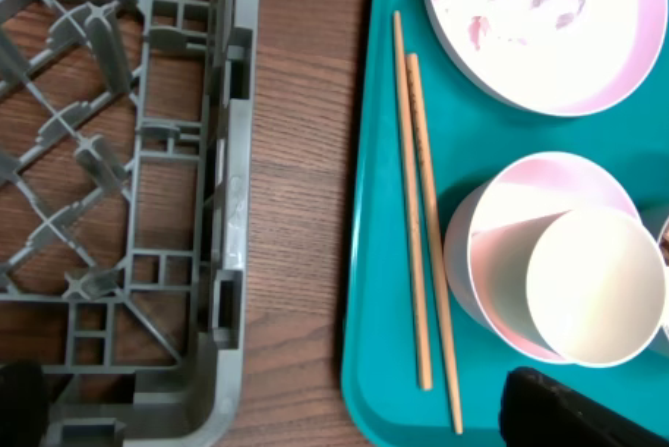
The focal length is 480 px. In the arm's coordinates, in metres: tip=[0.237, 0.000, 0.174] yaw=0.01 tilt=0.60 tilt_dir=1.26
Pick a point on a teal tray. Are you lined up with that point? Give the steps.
Teal tray: pixel (666, 139)
Spot straight below the gripper: (225, 329)
Error right in the picture ≈ 0.337 m
Error up in the picture ≈ 0.123 m
Picture right, in the arm's axes = (cos(yaw), sin(yaw)) = (cos(0.01), sin(0.01)) = (1.000, 0.010)
Picture up, in the arm's axes = (-sin(yaw), cos(yaw)) = (-0.010, 1.000)
Move = error right × picture right + error up × picture up = 0.337 × (1.000, 0.010) + 0.123 × (-0.010, 1.000) = (0.336, 0.126) m
Goal = tip + move = (0.237, 0.000) + (0.336, 0.126) = (0.573, 0.126) m
Distance to move = √(0.336² + 0.126²) = 0.359 m
Lined up (within 0.02 m)? 0.359 ≥ 0.02, so no
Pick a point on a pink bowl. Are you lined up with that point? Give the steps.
Pink bowl: pixel (554, 183)
Spot straight below the gripper: (225, 329)
Error right in the picture ≈ 0.206 m
Error up in the picture ≈ 0.077 m
Picture right, in the arm's axes = (cos(yaw), sin(yaw)) = (cos(0.01), sin(0.01)) = (1.000, 0.010)
Picture up, in the arm's axes = (-sin(yaw), cos(yaw)) = (-0.010, 1.000)
Move = error right × picture right + error up × picture up = 0.206 × (1.000, 0.010) + 0.077 × (-0.010, 1.000) = (0.205, 0.079) m
Goal = tip + move = (0.237, 0.000) + (0.205, 0.079) = (0.442, 0.079) m
Distance to move = √(0.205² + 0.079²) = 0.220 m
Lined up (within 0.02 m)? 0.220 ≥ 0.02, so no
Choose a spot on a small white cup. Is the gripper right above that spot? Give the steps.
Small white cup: pixel (595, 276)
Spot straight below the gripper: (225, 329)
Error right in the picture ≈ 0.178 m
Error up in the picture ≈ 0.022 m
Picture right, in the arm's axes = (cos(yaw), sin(yaw)) = (cos(0.01), sin(0.01)) = (1.000, 0.010)
Picture up, in the arm's axes = (-sin(yaw), cos(yaw)) = (-0.010, 1.000)
Move = error right × picture right + error up × picture up = 0.178 × (1.000, 0.010) + 0.022 × (-0.010, 1.000) = (0.178, 0.024) m
Goal = tip + move = (0.237, 0.000) + (0.178, 0.024) = (0.415, 0.024) m
Distance to move = √(0.178² + 0.024²) = 0.180 m
Lined up (within 0.02 m)? 0.180 ≥ 0.02, so no
